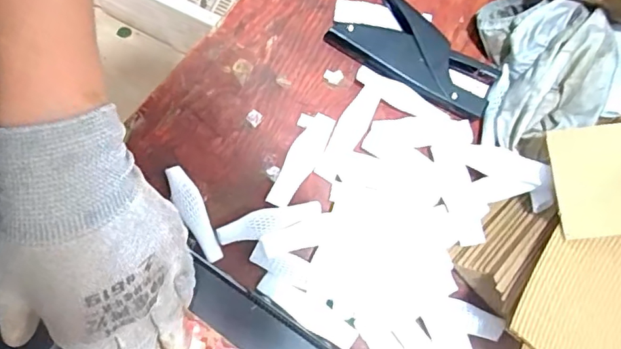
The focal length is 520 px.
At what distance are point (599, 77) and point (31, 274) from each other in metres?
0.456

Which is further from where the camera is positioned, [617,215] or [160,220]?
[617,215]

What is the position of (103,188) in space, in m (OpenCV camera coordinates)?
(-0.094, 0.007, 0.226)

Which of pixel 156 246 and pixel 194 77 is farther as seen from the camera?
pixel 194 77

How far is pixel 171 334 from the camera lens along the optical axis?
0.990 ft

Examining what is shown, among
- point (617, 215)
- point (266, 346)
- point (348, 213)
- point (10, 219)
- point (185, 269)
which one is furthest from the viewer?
point (348, 213)

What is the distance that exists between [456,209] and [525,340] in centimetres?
13.6

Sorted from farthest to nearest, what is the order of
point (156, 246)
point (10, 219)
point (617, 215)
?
1. point (617, 215)
2. point (156, 246)
3. point (10, 219)

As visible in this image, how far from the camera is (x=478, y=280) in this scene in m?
0.448

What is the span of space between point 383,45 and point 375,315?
23.6 cm

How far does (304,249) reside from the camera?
0.447 m

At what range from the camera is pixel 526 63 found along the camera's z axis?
1.506ft

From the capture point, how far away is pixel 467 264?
1.444ft

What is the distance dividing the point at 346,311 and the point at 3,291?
276 mm

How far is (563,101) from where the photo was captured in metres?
0.463

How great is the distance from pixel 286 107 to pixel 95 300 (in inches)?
11.16

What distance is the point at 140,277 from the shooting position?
24.6cm

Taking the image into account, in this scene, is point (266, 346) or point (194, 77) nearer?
point (266, 346)

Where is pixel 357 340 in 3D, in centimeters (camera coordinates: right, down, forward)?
(3.9, 13.7, 43.5)

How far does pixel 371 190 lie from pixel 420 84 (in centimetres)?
10.5

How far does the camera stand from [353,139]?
1.524ft

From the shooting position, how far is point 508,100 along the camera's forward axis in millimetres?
458

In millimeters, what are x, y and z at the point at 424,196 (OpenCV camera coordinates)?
(98, 19, 460)
